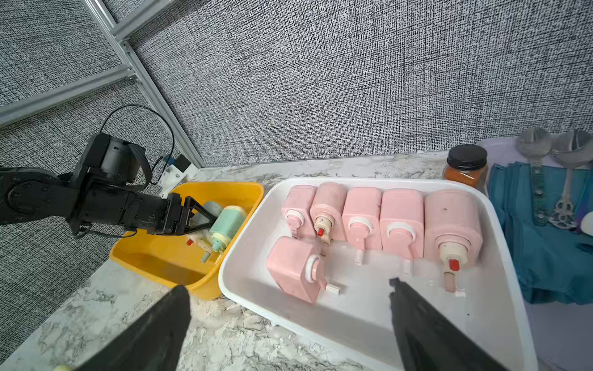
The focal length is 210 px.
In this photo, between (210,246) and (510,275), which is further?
(210,246)

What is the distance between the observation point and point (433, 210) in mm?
268

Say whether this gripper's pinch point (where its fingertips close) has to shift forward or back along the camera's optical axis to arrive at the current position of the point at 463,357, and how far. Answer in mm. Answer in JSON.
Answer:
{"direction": "back", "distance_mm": 37}

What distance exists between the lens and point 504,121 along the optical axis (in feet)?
1.401

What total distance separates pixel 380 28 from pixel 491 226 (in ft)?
1.289

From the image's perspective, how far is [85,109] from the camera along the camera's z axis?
2.081ft

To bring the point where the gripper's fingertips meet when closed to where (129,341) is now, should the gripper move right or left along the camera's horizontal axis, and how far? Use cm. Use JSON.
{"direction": "left", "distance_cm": 5.1}

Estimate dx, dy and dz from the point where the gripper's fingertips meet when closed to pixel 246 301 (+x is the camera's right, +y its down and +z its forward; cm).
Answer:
(-5.7, 10.2, 18.4)

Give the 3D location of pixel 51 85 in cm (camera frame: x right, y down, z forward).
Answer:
(-65.2, -24.1, 56.8)

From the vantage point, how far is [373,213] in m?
0.307

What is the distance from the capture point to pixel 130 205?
0.319 meters

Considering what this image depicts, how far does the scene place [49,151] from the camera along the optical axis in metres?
0.574

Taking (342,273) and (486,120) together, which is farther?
(486,120)

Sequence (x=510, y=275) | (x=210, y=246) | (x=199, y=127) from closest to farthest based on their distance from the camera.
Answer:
(x=510, y=275)
(x=210, y=246)
(x=199, y=127)

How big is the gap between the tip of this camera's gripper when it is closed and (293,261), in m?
0.204

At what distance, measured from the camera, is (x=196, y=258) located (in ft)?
1.602

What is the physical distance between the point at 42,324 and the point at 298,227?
686 millimetres

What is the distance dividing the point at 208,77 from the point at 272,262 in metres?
0.613

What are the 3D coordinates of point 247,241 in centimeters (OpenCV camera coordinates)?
(-7.8, 10.7, 38.9)

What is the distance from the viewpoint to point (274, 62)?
56.1 cm

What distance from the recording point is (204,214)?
1.332ft

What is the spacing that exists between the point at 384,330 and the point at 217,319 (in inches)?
10.44

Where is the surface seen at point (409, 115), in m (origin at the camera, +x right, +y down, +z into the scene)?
(0.291, -0.144, 0.499)

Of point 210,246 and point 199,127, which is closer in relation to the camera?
point 210,246

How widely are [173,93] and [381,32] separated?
72.8 centimetres

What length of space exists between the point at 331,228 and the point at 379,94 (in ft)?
1.111

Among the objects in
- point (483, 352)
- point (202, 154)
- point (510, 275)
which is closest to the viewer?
point (483, 352)
